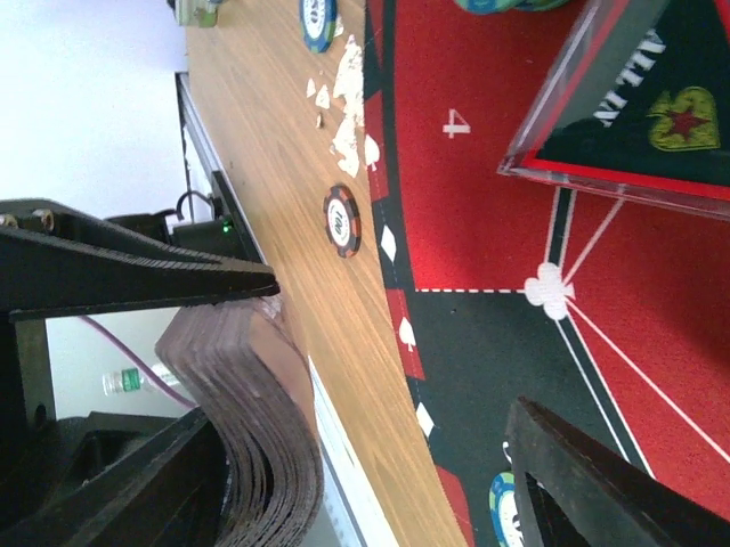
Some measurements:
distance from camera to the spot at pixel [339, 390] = 12 inches
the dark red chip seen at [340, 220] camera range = 10 inches
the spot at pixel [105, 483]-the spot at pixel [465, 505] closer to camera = the spot at pixel [105, 483]
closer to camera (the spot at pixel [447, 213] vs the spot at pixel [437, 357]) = the spot at pixel [447, 213]
